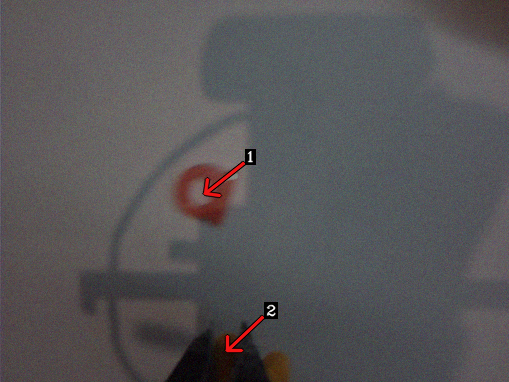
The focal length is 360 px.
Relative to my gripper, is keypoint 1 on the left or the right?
left

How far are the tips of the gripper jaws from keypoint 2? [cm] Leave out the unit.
0.7

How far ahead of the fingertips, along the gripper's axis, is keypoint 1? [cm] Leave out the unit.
5.8

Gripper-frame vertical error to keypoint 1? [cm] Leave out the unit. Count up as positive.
0.6

